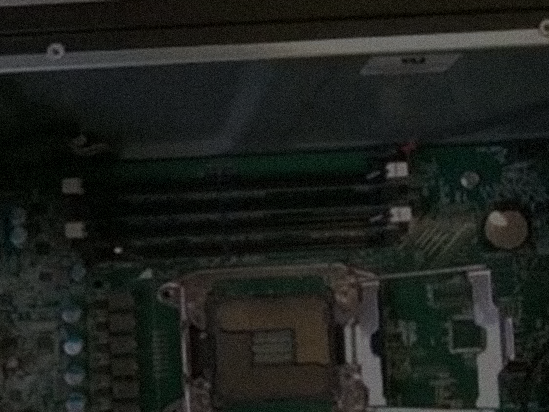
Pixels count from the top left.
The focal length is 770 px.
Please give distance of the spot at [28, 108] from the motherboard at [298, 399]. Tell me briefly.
About 7.1 in.
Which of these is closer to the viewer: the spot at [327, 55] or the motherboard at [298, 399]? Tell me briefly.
The spot at [327, 55] is closer to the camera.
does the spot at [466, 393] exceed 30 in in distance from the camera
no
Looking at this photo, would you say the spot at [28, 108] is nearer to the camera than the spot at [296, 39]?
no
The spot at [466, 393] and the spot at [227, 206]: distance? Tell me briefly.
I get 5.6 in.
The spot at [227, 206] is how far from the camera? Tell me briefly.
Roughly 14.4 in from the viewpoint.
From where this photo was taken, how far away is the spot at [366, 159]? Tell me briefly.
That's 14.9 in.
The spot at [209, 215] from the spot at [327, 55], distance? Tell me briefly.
About 5.9 in apart.
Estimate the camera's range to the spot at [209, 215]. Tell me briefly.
The spot at [209, 215] sits about 14.3 in away.
